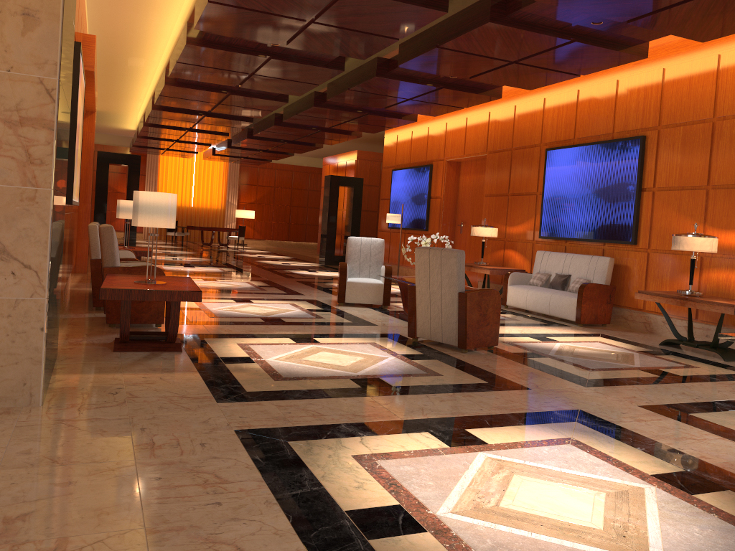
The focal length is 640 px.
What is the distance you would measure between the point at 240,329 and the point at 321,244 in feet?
37.9

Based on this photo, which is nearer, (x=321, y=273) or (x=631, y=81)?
(x=631, y=81)

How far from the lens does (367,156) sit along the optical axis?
65.6 ft

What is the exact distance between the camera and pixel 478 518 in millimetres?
2487

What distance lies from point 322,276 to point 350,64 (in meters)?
4.45

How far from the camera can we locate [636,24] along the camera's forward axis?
245 inches

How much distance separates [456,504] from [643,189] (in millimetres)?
6987

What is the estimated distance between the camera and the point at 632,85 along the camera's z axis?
870 cm

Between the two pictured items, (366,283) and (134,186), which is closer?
(366,283)

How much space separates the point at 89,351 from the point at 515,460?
3379 millimetres

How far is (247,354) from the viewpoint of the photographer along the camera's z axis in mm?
5211

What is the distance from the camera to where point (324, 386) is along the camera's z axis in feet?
14.3

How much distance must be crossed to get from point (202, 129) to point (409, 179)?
213 inches

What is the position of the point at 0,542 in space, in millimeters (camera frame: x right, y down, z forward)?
(-1195, 951, 2070)

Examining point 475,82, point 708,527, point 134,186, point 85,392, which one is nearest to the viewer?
point 708,527

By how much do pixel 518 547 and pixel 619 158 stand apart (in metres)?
7.52

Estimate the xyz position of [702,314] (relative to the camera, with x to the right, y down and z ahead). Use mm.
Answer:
(3962, 764, 7526)

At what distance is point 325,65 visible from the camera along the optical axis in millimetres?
8836

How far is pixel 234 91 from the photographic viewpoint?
11.2 metres

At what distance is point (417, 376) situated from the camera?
4.86 meters

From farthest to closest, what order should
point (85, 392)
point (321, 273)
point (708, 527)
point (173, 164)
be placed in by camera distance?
point (173, 164), point (321, 273), point (85, 392), point (708, 527)

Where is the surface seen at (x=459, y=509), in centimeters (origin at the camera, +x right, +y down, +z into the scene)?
(37, 104, 256)

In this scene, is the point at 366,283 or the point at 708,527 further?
the point at 366,283
